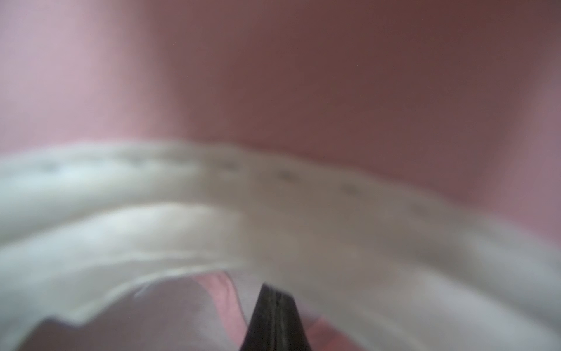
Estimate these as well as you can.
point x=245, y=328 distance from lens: 16.7 centimeters
